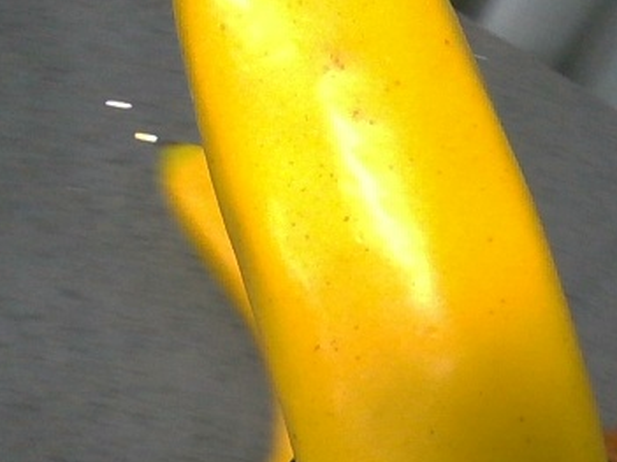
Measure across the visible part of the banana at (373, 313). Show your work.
True span ≈ 3.4 cm
Endpoints: (258, 338), (556, 274)
Span in pixels = √((556 - 258)² + (338 - 274)²) = 305 px
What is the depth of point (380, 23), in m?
0.077
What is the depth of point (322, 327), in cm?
7.2
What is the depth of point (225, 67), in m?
0.080
